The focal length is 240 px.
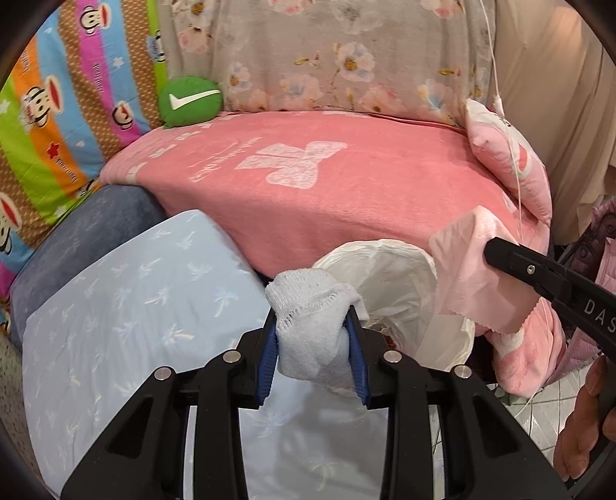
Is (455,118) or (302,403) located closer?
(302,403)

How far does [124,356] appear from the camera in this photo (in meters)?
0.24

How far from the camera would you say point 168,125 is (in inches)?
37.15

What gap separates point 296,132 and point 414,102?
487mm

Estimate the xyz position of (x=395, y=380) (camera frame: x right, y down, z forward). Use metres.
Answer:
(0.027, 0.042, 0.066)

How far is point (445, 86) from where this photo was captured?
0.63 meters

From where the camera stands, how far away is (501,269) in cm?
11.2

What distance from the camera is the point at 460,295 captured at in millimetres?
138

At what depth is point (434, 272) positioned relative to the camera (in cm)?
34.3

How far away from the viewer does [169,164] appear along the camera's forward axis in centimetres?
60.5

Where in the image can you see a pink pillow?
(508, 162)

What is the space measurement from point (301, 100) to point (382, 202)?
0.79 metres

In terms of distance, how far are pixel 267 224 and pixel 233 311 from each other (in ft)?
0.74

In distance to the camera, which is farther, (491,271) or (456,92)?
(456,92)

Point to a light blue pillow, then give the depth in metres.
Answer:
(135, 289), 0.333 metres

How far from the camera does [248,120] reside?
87.5 centimetres

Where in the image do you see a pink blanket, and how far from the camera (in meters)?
(308, 192), 0.441 meters

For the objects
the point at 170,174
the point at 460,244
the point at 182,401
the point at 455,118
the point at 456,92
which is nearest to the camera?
the point at 182,401

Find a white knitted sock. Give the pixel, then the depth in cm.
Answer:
[304, 296], 10.8 cm

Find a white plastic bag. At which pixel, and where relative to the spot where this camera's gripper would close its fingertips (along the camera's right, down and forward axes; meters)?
[404,277], offset (0.163, 0.012, 0.267)

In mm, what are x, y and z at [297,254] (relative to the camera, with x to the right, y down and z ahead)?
(-33, 7, 500)

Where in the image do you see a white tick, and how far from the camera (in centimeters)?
[178,102], 88.2 centimeters

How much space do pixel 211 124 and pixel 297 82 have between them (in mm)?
424
